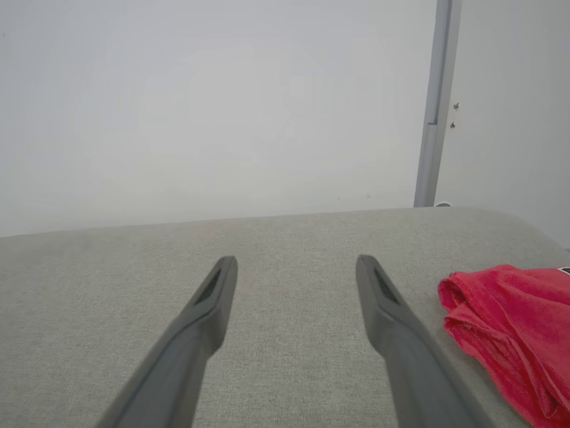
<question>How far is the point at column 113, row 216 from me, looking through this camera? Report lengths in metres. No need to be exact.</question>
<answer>0.69 m</answer>
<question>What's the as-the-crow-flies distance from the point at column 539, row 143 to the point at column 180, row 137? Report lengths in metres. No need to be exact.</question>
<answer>0.77 m</answer>
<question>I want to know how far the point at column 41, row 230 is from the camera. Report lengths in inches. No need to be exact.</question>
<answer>28 in</answer>
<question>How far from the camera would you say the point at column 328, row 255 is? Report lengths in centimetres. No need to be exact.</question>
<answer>36 cm</answer>
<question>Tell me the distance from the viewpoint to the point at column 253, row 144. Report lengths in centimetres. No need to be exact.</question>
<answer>61 cm</answer>
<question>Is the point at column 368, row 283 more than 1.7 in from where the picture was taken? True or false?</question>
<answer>true</answer>
